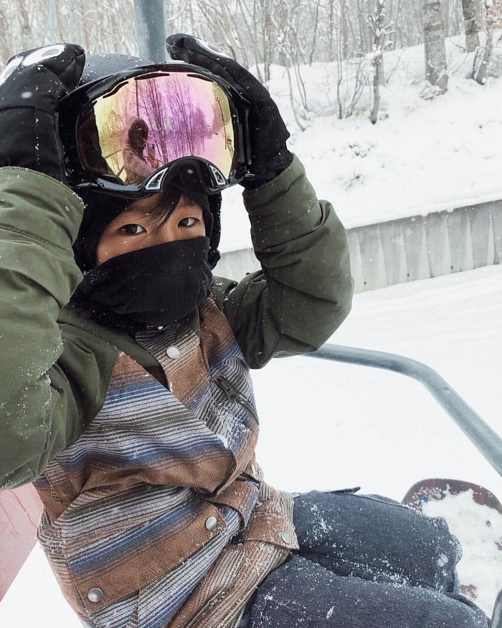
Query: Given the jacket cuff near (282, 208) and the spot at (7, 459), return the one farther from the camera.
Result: jacket cuff near (282, 208)
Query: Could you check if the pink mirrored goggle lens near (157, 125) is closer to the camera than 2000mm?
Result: yes
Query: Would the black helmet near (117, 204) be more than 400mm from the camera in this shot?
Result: yes
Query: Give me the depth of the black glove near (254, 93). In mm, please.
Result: 887
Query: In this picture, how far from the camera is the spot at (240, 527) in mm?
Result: 898
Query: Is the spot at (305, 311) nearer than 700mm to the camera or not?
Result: no
